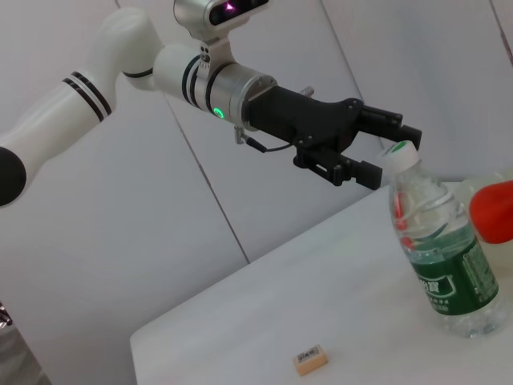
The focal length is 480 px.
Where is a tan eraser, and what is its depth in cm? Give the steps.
Position in the image: (313, 358)
Edge pixels: (295, 367), (324, 353)
Span in pixels = sqrt((324 - 295)^2 + (367 - 353)^2) = 32 px
Actual span ≈ 3.2 cm
Distance from the camera = focal length * actual span / span in pixels = 480 * 3.2 / 32 = 48.0 cm
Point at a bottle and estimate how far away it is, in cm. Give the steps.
Position in the image: (435, 233)
Edge pixels: (394, 145), (482, 334)
Span in pixels = sqrt((482 - 394)^2 + (334 - 145)^2) = 208 px
Actual span ≈ 18.2 cm
Distance from the camera = focal length * actual span / span in pixels = 480 * 18.2 / 208 = 42.0 cm
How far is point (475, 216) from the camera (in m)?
0.544
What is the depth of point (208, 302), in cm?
82.6
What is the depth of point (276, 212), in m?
0.964
